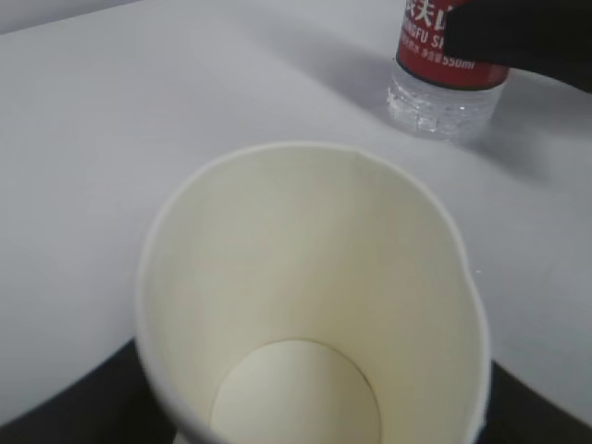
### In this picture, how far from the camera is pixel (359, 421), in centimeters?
Somewhere near 15 centimeters.

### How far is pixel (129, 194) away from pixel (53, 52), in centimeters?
That's roughly 14 centimeters.

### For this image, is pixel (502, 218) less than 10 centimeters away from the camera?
No.

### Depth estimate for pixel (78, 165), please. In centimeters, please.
That's 22 centimeters.

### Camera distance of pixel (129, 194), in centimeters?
Around 21 centimeters.

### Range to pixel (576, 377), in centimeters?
Close to 17 centimeters.

